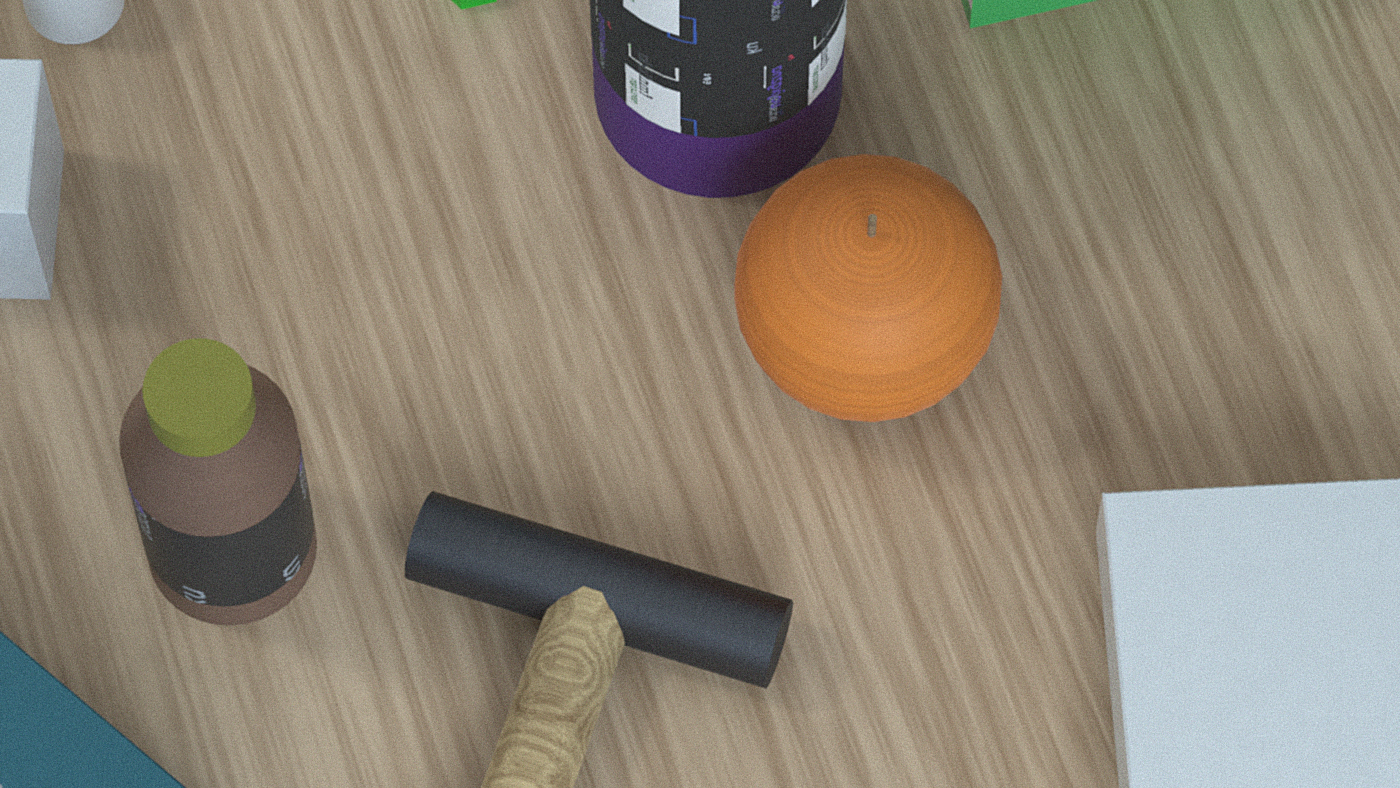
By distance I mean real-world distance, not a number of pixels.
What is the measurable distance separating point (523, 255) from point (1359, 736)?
11.53 inches

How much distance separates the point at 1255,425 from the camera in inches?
60.33

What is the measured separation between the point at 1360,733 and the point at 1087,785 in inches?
3.19

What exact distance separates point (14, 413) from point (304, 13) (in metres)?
0.158

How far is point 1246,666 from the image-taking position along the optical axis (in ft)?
4.821

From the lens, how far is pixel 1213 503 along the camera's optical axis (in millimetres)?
1490

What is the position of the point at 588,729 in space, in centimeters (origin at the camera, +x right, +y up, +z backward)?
(-3.2, -9.6, -147.5)

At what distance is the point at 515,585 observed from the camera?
4.881 feet

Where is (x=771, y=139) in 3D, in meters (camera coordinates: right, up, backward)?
(0.021, 0.076, -1.536)

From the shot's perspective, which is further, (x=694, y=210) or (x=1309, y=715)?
(x=694, y=210)

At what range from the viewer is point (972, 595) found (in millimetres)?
1510

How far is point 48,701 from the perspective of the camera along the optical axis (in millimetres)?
1422

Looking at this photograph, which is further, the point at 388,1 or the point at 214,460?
the point at 388,1

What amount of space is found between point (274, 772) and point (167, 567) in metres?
0.067

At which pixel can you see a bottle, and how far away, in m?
(218, 485), 1.428 m

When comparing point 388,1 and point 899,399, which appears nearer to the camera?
point 899,399

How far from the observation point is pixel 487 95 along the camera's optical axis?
1578mm

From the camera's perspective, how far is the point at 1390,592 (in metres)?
1.479
